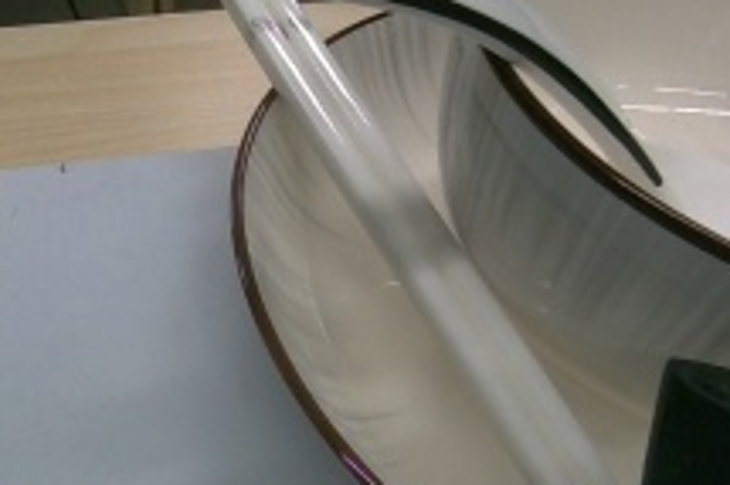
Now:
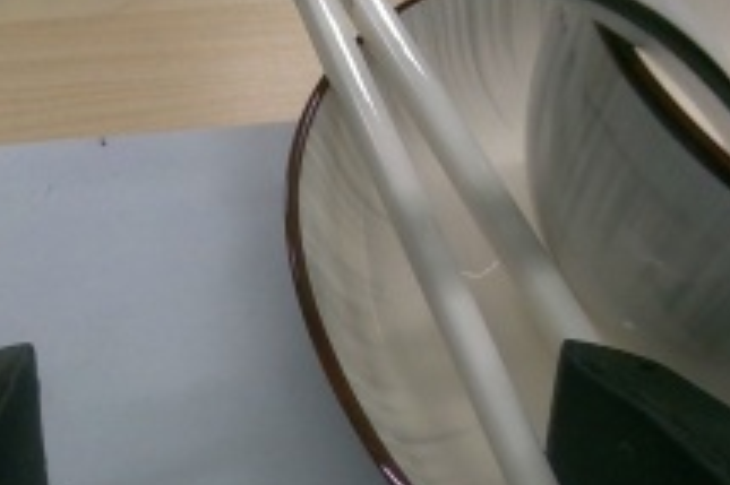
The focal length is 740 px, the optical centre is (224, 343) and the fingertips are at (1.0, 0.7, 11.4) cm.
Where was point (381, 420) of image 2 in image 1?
[328, 401]
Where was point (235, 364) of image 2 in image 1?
[190, 363]
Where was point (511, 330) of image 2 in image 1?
[450, 316]
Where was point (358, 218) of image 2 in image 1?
[297, 226]
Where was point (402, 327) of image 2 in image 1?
[343, 322]
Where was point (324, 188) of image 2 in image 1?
[266, 200]
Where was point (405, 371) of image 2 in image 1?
[348, 360]
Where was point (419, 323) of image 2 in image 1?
[358, 319]
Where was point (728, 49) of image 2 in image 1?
[598, 69]
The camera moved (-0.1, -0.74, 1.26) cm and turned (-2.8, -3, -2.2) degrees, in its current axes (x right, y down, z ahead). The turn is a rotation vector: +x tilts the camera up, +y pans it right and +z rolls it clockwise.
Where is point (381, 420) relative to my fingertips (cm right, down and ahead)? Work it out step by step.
Match in image 1: (328, 401)
Lens distortion: small
With the camera's turn undone = (328, 401) rotated by (2.8, 3, 2.2) degrees = (366, 370)
Parallax in y = 370 - 420 = -50 px
Pixels from centre = 370 - 343 = 27 px
Depth = (focal length * move down - pixels from centre * move ahead) / parallax = (740 * (-0.74) - 27 * 1.26) / (-50) = (-547.6 - 34.02) / (-50) = -581.62 / (-50) = 11.6 cm
Right of the camera = (x - centre x) * depth / focal length = (381 - 224) * 11.6 / 740 = 2.5 cm
Down from the camera = (y - centre y) * depth / focal length = (420 - 343) * 11.6 / 740 = 1.2 cm
From the fingertips = (right, down, depth) - fingertips = (2.5, 1.2, 11.6) - (1.0, 0.7, 11.4) = (1.5, 0.5, 0.2) cm
If I closed now, would that point be between the fingertips? yes
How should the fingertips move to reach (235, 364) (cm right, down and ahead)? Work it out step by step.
Match in image 1: (190, 363)
Lens distortion: small
With the camera's turn undone = (190, 363) rotated by (2.8, 3, 2.2) degrees = (229, 326)
Parallax in y = 326 - 364 = -38 px
Pixels from centre = 326 - 343 = -17 px
Depth = (focal length * move down - pixels from centre * move ahead) / parallax = (740 * (-0.74) - (-17) * 1.26) / (-38) = (-547.6 - (-21.42)) / (-38) = -526.18 / (-38) = 13.8 cm
Right of the camera = (x - centre x) * depth / focal length = (235 - 224) * 13.8 / 740 = 0.2 cm
Down from the camera = (y - centre y) * depth / focal length = (364 - 343) * 13.8 / 740 = 0.4 cm
From the fingertips = (right, down, depth) - fingertips = (0.2, 0.4, 13.8) - (1.0, 0.7, 11.4) = (-0.8, -0.3, 2.4) cm
If I closed now, would that point be between the fingertips? no
